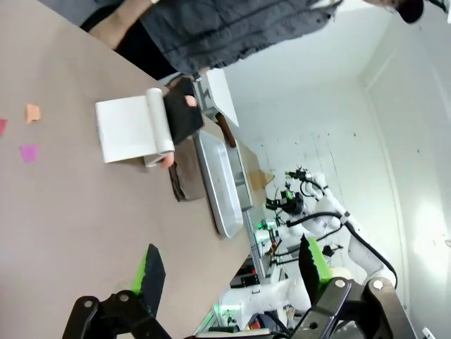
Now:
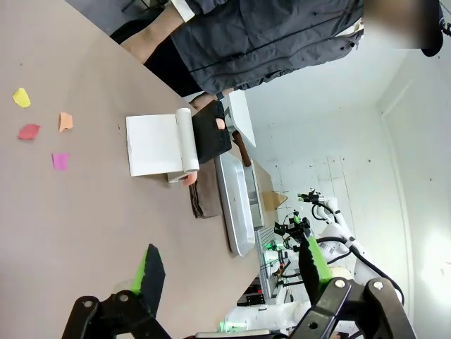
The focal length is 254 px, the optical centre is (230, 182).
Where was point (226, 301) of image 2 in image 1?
[218, 285]
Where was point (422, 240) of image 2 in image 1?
[413, 212]
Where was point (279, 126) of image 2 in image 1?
[262, 106]
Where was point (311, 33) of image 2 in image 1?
[285, 6]
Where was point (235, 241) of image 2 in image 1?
[221, 223]
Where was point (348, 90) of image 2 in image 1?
[330, 66]
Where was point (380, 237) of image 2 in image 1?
[371, 211]
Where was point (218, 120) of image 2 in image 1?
[187, 97]
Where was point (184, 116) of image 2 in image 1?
[154, 97]
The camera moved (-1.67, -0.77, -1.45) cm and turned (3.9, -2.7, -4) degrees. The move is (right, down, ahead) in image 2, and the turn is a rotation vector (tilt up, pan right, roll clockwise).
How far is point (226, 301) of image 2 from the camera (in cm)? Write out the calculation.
In image 1: (218, 285)
Lens distortion: too large to triangulate
Estimated depth ≈ 66.3 cm
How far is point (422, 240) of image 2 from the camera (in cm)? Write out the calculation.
In image 1: (413, 212)
Lens distortion: too large to triangulate
Estimated depth ≈ 274.0 cm
